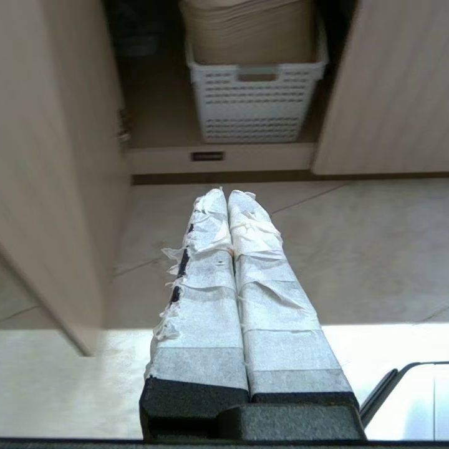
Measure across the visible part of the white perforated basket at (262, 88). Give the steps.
True size ≈ 23.5 cm
Edges: (195, 97), (317, 81)
Size in pixels = √((317 - 195)² + (97 - 81)²) = 123 px
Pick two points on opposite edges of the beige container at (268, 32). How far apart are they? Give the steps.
True size ≈ 23.9 cm
Edges: (187, 32), (313, 32)
Size in pixels = 313 - 187 = 126 px
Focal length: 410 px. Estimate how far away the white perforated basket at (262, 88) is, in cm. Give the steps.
Distance = focal length · true size / size in pixels = 410 · 23.5 / 123 = 78.3 cm
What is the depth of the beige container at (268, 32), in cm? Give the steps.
Distance = focal length · true size / size in pixels = 410 · 23.9 / 126 = 77.8 cm
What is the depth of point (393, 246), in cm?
83.0
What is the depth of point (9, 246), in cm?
40.1
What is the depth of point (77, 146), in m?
0.572
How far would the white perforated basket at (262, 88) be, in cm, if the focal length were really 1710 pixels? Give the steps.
Distance = focal length · true size / size in pixels = 1710 · 23.5 / 123 = 326.7 cm
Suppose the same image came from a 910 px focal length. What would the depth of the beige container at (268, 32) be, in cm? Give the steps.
Distance = focal length · true size / size in pixels = 910 · 23.9 / 126 = 172.6 cm
